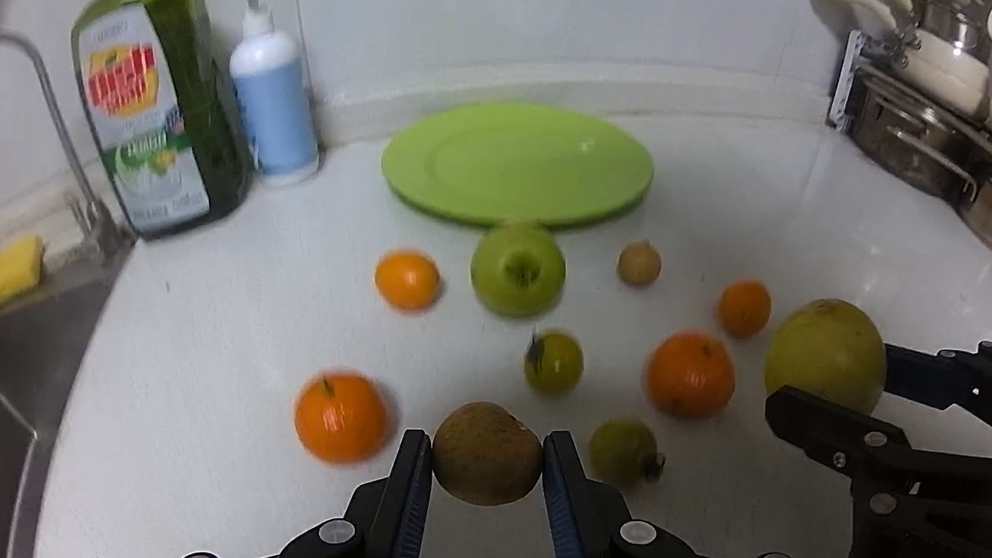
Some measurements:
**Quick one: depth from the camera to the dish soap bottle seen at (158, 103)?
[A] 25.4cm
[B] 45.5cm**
A

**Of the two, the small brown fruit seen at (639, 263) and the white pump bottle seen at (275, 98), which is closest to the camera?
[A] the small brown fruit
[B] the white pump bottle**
A

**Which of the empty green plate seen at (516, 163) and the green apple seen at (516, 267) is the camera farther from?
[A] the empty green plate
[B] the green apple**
A

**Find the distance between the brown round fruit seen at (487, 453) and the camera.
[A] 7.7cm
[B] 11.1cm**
B

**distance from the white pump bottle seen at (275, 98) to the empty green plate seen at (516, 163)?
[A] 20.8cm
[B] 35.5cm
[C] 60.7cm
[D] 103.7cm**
A

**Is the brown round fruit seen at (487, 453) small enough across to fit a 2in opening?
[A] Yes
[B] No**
A

